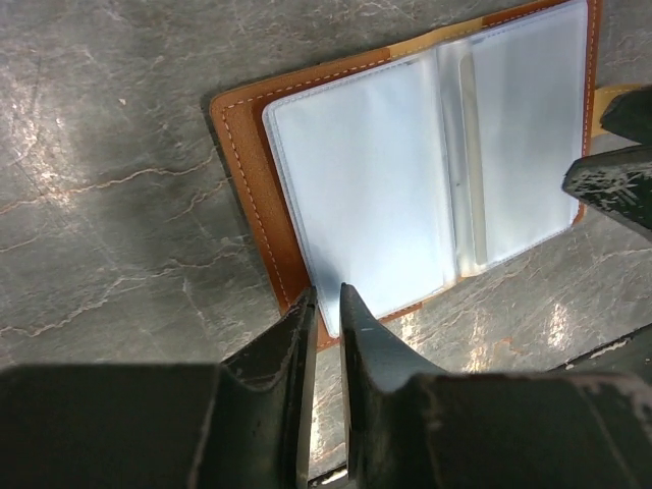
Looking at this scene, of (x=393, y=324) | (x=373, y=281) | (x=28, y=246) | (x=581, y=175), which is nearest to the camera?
(x=28, y=246)

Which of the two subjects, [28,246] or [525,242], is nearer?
[28,246]

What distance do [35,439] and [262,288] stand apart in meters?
0.115

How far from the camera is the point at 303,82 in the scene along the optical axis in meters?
0.122

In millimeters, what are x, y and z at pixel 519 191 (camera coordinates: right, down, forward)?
(80, -23, 170)

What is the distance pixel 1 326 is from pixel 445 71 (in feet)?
0.528

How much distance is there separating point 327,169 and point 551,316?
17.5 cm

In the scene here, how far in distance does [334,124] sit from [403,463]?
0.105 m

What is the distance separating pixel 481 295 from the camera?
0.198 metres

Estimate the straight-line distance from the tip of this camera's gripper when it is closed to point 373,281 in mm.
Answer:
21

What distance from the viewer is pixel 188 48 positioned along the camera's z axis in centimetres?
10.9

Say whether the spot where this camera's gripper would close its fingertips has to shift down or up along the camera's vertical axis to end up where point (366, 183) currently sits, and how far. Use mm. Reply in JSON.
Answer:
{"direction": "up", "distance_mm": 41}

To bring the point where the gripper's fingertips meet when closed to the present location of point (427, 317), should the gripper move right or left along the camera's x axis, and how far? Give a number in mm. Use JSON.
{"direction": "right", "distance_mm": 47}

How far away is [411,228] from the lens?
0.156m

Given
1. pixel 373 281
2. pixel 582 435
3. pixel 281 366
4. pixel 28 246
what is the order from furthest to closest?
pixel 373 281
pixel 28 246
pixel 281 366
pixel 582 435

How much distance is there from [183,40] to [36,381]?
101mm

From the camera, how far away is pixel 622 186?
12.4 cm

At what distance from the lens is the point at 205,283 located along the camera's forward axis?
13.5 cm

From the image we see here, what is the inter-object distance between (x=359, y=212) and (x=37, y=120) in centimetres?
9.7

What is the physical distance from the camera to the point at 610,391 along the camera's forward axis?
3.2 centimetres

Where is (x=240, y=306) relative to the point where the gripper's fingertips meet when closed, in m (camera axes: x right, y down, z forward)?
(-0.031, 0.002, -0.005)

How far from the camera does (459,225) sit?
0.542 feet

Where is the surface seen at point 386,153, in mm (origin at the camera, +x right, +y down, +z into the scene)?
(19, -32, 140)

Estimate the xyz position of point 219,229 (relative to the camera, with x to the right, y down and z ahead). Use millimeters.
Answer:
(-37, -5, 131)

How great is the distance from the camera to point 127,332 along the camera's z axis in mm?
130

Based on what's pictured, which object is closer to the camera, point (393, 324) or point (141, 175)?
point (141, 175)

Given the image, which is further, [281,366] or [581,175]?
[581,175]
